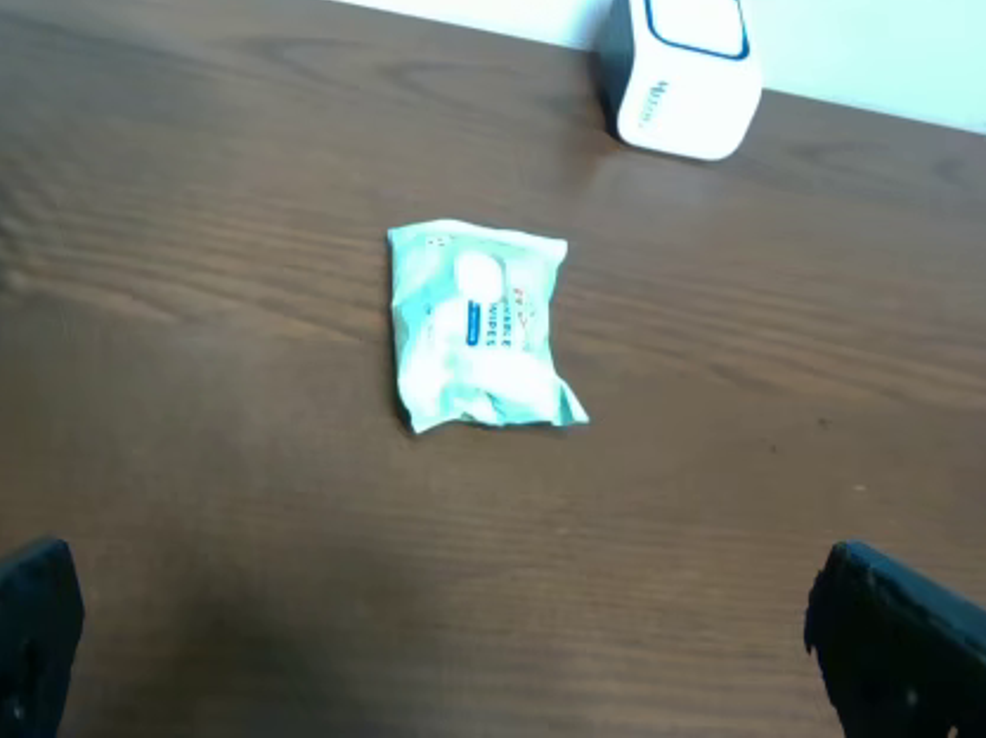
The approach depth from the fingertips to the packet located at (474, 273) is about 22.2 cm.
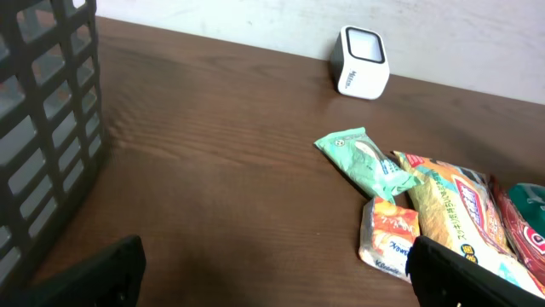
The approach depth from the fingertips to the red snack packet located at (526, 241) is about 15.8 cm.
